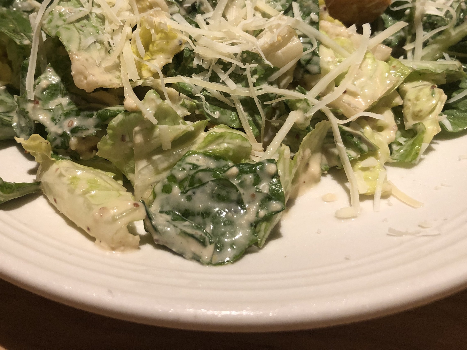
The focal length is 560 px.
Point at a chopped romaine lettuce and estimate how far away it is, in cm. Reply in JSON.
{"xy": [214, 206], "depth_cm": 19.7}
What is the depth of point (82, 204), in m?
0.196
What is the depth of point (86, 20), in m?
0.234
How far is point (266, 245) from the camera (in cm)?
19.3
